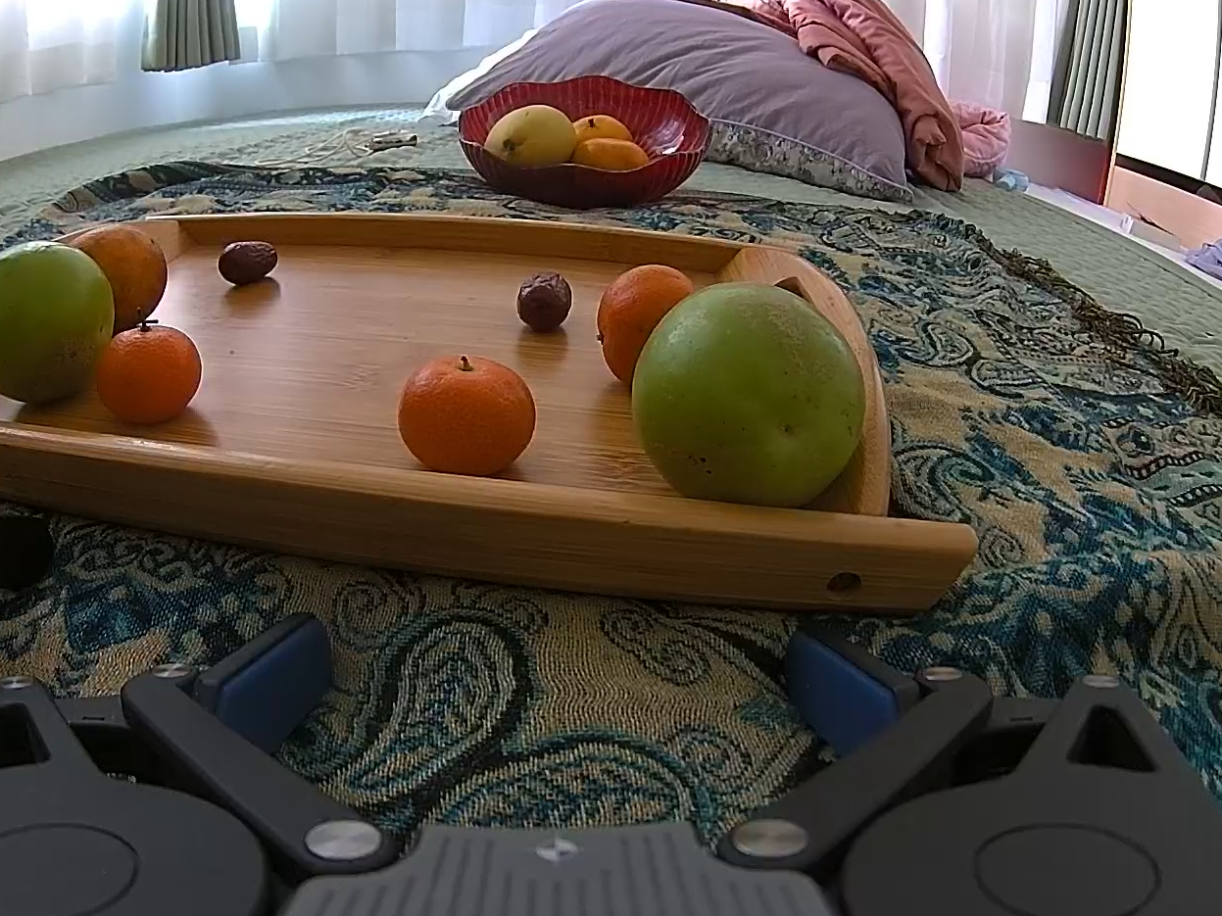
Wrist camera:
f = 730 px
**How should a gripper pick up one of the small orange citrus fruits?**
It should close gently around the sides of the fruit so the soft skin isn't squashed or torn.

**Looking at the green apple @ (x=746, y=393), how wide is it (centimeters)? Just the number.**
5.5

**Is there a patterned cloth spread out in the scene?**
Yes, a cloth with a swirling paisley pattern is spread out.

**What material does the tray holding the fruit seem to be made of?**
It seems to be made of a light wood, possibly bamboo.

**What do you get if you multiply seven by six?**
Seven multiplied by six is forty-two.

